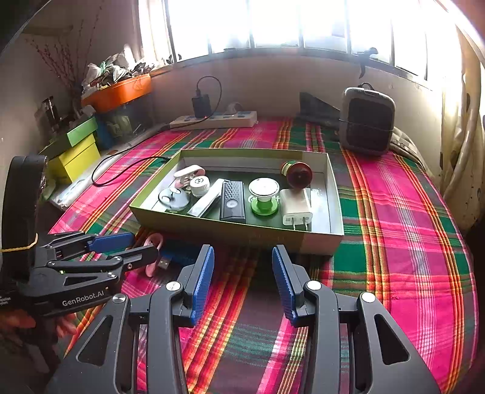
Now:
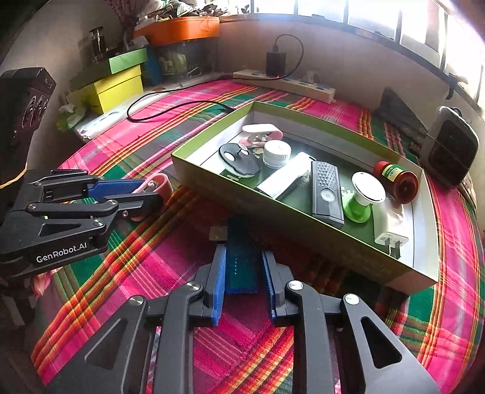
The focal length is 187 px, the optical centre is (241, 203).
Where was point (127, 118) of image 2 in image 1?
[93, 184]
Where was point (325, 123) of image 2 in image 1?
[238, 149]
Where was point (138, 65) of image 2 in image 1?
[91, 134]
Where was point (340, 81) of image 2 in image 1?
[259, 102]
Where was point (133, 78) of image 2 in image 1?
[90, 147]
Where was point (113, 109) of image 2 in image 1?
[79, 177]
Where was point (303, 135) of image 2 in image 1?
[222, 165]
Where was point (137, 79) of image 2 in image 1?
[93, 146]
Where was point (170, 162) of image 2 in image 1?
[131, 212]
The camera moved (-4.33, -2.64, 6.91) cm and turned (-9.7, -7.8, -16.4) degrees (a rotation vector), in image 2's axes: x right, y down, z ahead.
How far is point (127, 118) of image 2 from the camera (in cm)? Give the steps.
In image 1: (93, 184)
Lens distortion: too large to triangulate
Estimated depth ≈ 29.1 cm
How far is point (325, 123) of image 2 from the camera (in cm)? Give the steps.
In image 1: (238, 149)
Lens distortion: too large to triangulate
Estimated depth ≈ 18.9 cm
